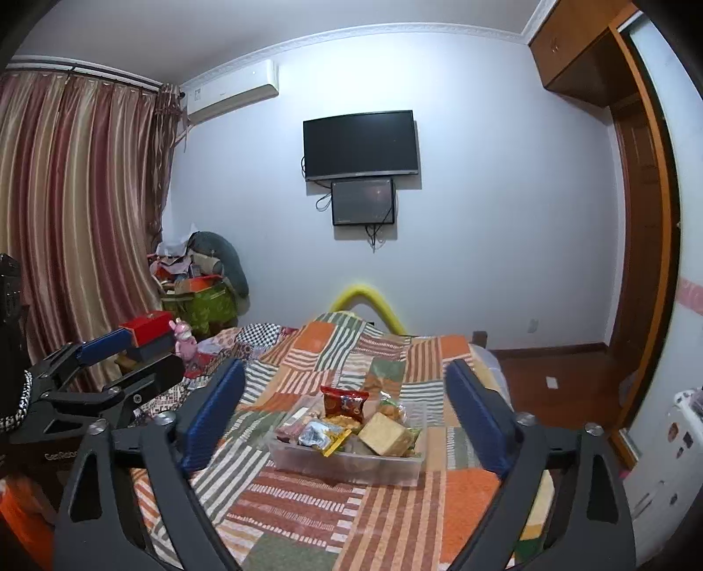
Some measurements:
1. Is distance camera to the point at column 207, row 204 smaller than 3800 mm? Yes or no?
yes
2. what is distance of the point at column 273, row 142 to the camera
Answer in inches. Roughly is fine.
66 in
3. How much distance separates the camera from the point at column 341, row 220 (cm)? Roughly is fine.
165 cm
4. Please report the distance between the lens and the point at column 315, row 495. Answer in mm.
332 mm
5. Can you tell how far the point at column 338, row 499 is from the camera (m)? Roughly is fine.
0.32 m
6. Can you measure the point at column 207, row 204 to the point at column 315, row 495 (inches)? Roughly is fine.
85 in
